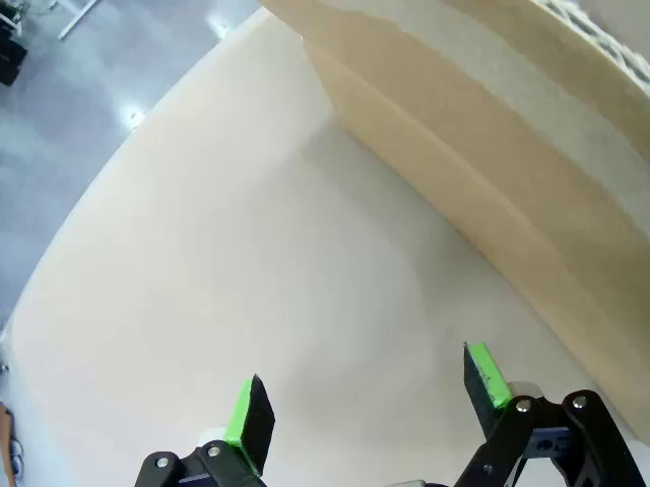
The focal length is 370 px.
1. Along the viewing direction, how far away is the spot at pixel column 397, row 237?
246 millimeters
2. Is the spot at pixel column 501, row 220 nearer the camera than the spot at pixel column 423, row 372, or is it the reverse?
The spot at pixel column 501, row 220
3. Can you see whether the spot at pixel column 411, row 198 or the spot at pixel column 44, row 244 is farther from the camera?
The spot at pixel column 44, row 244
